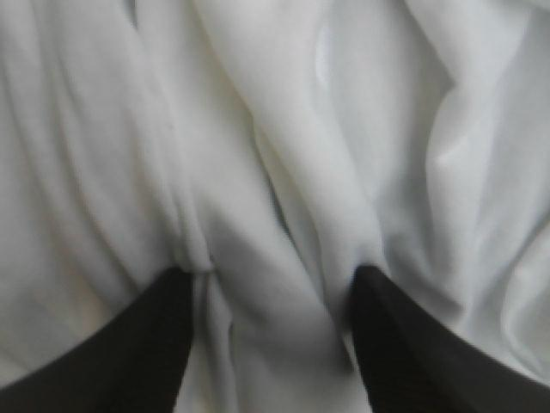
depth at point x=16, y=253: 4 inches
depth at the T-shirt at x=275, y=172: 4 inches
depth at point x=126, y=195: 4 inches
